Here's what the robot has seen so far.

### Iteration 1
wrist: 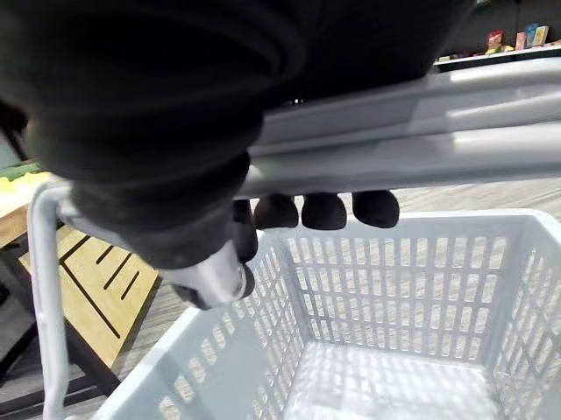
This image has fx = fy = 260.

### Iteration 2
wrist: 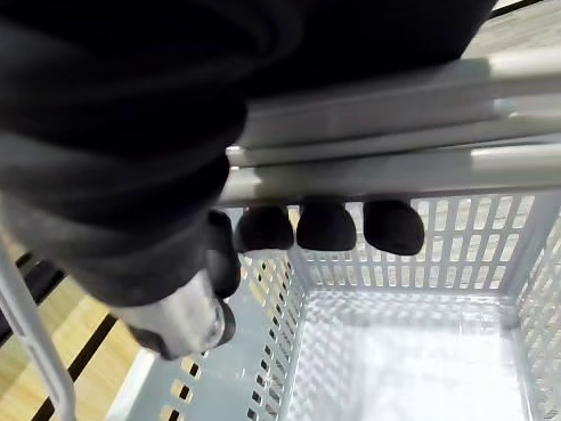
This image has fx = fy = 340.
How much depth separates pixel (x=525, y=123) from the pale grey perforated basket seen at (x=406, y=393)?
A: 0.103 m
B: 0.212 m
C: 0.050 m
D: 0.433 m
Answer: B
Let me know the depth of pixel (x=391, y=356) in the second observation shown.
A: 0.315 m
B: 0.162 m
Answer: A
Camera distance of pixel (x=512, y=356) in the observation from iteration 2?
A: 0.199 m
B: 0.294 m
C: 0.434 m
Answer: B
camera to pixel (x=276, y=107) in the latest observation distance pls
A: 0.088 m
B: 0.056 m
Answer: A
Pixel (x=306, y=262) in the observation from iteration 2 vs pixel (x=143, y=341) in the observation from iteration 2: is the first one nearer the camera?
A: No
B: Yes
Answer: A
